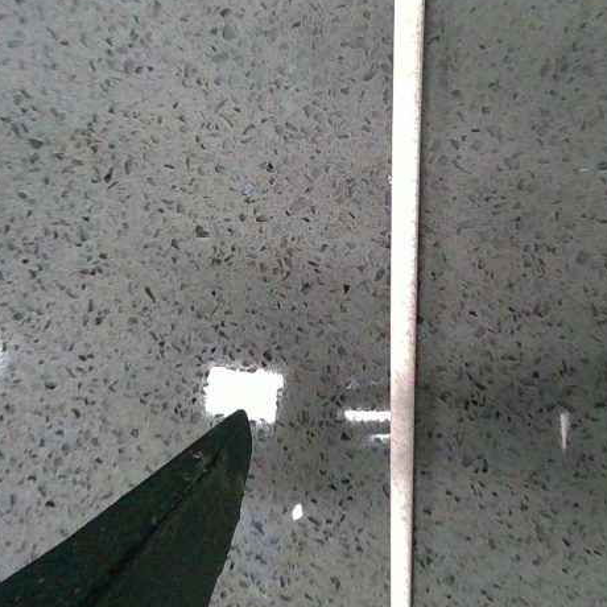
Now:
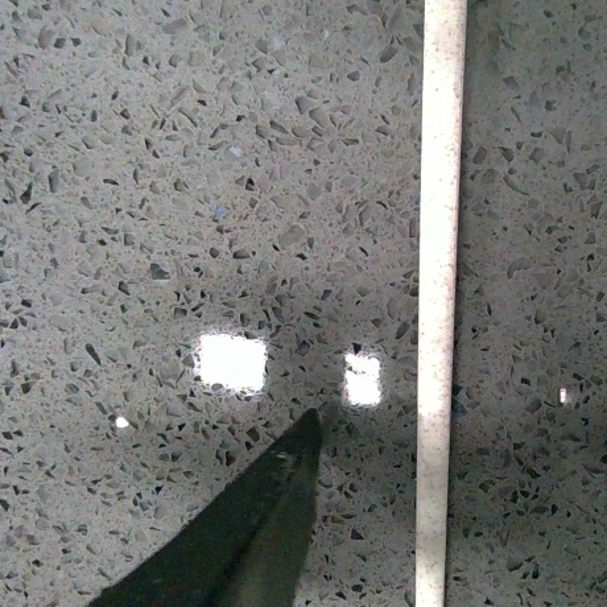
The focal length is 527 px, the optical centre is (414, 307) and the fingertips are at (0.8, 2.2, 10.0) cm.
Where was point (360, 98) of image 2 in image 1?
[350, 106]
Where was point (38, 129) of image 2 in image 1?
[120, 130]
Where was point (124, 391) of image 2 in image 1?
[172, 322]
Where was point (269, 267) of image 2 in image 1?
[283, 227]
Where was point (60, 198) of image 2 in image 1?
[132, 178]
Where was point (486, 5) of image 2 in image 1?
[438, 41]
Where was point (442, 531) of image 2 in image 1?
[411, 435]
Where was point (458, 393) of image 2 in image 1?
[422, 322]
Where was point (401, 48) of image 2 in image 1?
[379, 71]
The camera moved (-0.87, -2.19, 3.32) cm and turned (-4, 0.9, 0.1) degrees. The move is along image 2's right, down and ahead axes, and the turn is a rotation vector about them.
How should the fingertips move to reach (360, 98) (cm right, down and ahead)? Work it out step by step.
Same point in image 1: (350, 106)
Lens distortion: small
Corrected for the turn = (350, 106) rotated by (4, -0.9, -0.1) degrees = (339, 62)
Parallax in y = 62 − 98 = -36 px
Pixels from centre = 62 − 307 = -245 px
Depth = (focal length × move down − pixels from centre × move ahead) ÷ parallax = (527 × (-2.19) − (-245) × 3.32) ÷ (-36) = (-1154.13 − (-813.4)) ÷ (-36) = -340.73 ÷ (-36) = 9.5 cm
Right of the camera = (x − centre x) × depth ÷ focal length = (360 − 414) × 9.5 ÷ 527 = -1.0 cm
Down from the camera = (y − centre y) × depth ÷ focal length = (98 − 307) × 9.5 ÷ 527 = -3.8 cm
Offset = (right, down, depth) − fingertips = (-1.0, -3.8, 9.5) − (0.8, 2.2, 10.0) = (-1.8, -6.0, -0.5) cm
Between the fingers? no
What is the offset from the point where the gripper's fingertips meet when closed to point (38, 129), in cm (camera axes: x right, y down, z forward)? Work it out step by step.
Same point in image 1: (120, 130)
Lens distortion: small
Corrected for the turn = (120, 130) rotated by (4, -0.9, -0.1) degrees = (101, 87)
Parallax in x = 101 − 38 = 63 px
Pixels from centre = 101 − 414 = -313 px
Depth = (focal length × move right − pixels from centre × move ahead) ÷ parallax = (527 × (-0.87) − (-313) × 3.32) ÷ 63 = (-458.49 − (-1039.16)) ÷ 63 = 580.67 ÷ 63 = 9.2 cm
Right of the camera = (x − centre x) × depth ÷ focal length = (38 − 414) × 9.2 ÷ 527 = -6.6 cm
Down from the camera = (y − centre y) × depth ÷ focal length = (129 − 307) × 9.2 ÷ 527 = -3.1 cm
Offset = (right, down, depth) − fingertips = (-6.6, -3.1, 9.2) − (0.8, 2.2, 10.0) = (-7.4, -5.3, -0.8) cm
Between the fingers? no
